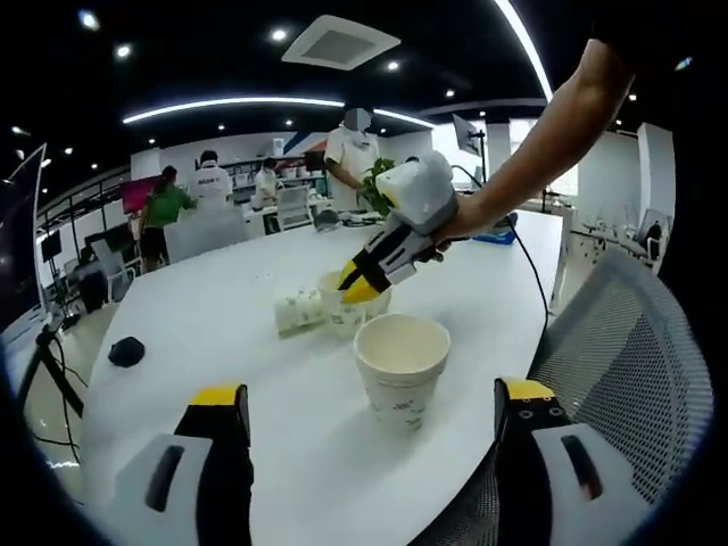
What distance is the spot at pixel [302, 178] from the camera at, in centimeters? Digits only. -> 500.4
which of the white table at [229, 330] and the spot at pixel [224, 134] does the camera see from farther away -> spot at pixel [224, 134]
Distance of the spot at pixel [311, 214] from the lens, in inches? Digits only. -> 123.5
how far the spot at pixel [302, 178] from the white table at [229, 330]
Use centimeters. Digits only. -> 529.1
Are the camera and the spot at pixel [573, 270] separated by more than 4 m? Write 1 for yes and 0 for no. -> 0
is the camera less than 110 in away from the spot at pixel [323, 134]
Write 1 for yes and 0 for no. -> 0
